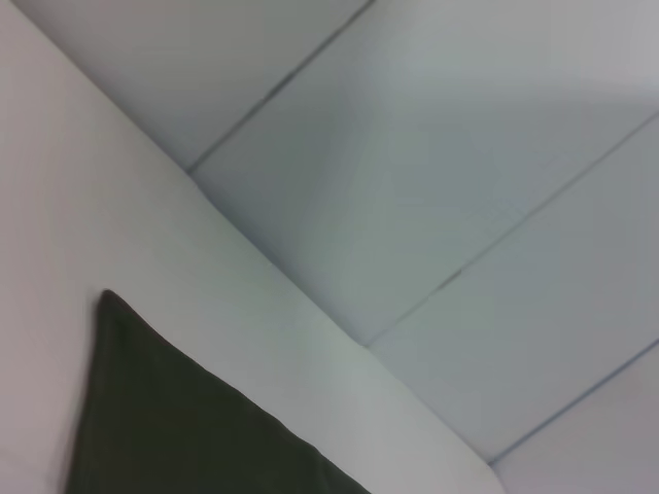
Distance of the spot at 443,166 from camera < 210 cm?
Yes.
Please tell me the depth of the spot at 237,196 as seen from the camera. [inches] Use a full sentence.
In camera coordinates, the spot at 237,196 has a depth of 33.8 in.
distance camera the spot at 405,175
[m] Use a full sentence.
In camera coordinates, the spot at 405,175 has a depth of 0.873 m.
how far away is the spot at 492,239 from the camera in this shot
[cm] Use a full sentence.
The spot at 492,239 lies at roughly 92.8 cm from the camera.
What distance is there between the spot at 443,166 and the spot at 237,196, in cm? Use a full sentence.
A string stretched from the spot at 443,166 to the spot at 237,196 would measure 28.8 cm.
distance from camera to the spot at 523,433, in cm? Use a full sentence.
The range from the camera to the spot at 523,433 is 109.2 cm.
